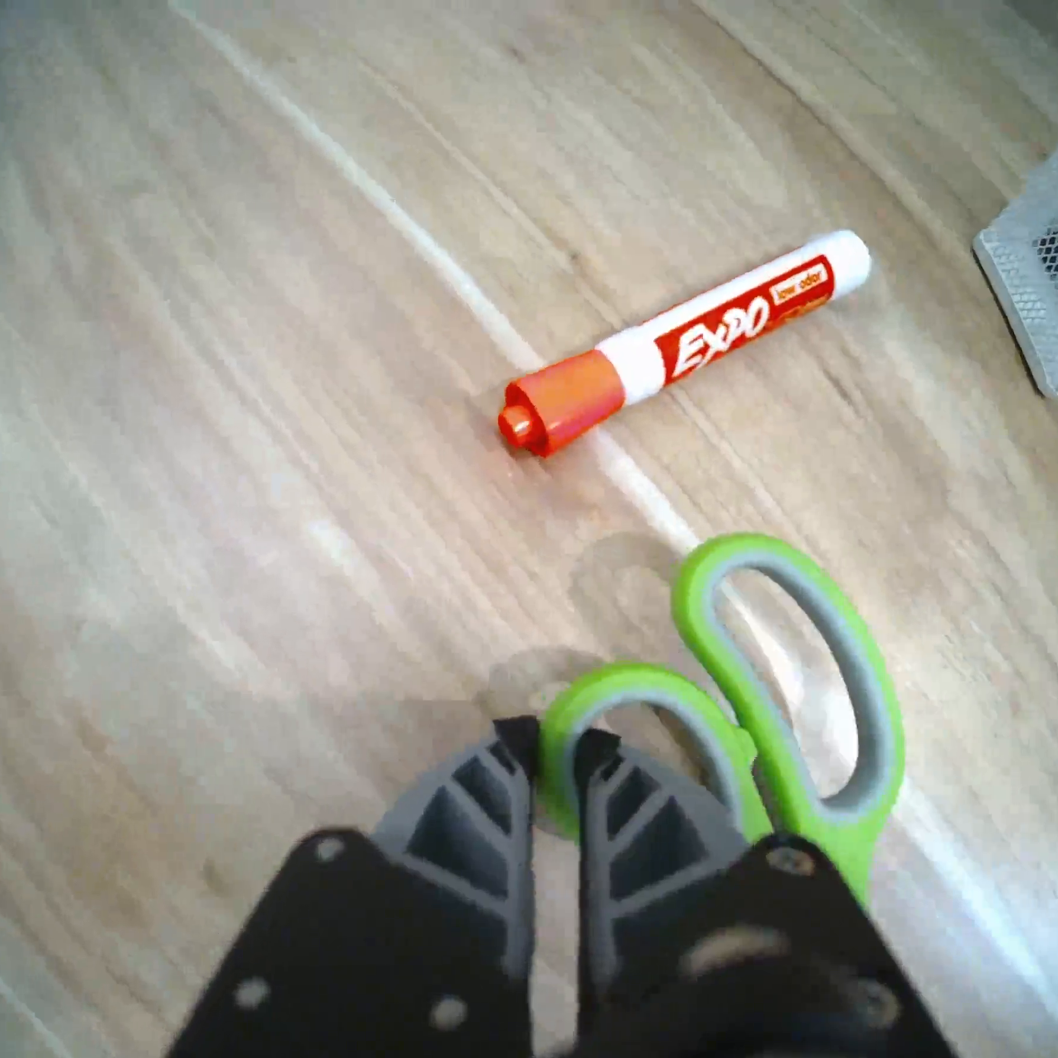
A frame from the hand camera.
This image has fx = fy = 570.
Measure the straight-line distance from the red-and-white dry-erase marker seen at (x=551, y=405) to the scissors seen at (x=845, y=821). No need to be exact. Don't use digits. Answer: Four inches
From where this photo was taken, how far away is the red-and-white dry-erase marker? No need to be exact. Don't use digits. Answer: Five inches
